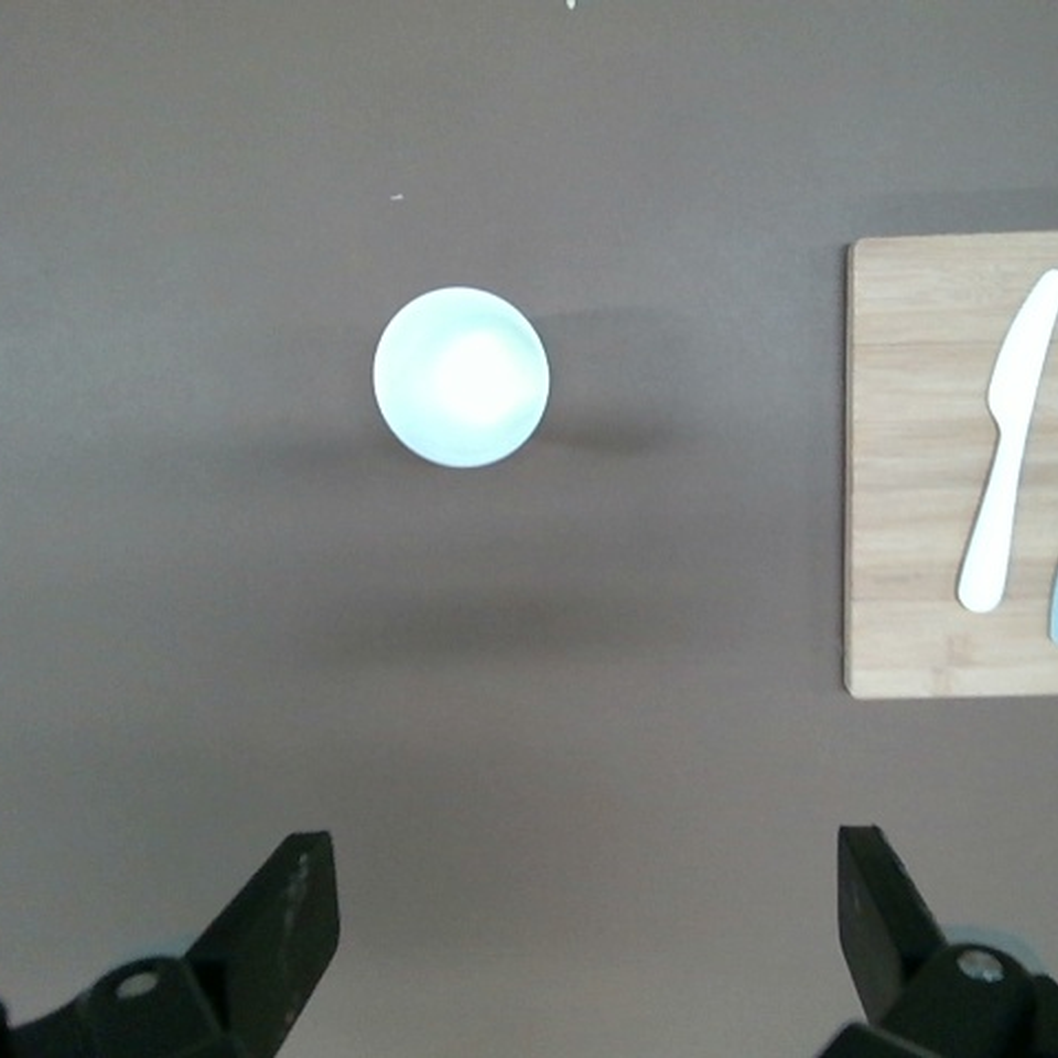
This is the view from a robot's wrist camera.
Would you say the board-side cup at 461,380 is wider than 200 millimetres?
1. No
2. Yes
1
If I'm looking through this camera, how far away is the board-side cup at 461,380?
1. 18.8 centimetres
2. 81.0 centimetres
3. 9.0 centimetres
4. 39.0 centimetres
4
